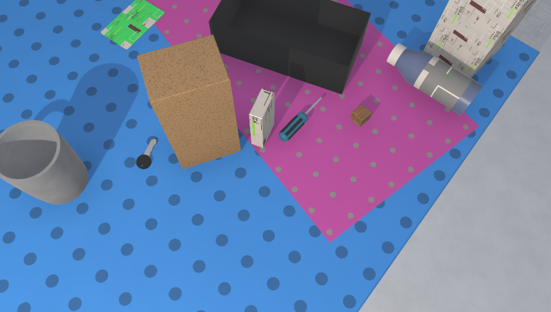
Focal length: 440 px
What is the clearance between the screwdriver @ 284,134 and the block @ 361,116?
46 mm
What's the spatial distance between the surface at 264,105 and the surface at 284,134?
71 mm
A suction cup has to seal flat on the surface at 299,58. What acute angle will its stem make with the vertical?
90 degrees
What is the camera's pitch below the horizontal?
66 degrees
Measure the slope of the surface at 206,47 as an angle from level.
0 degrees
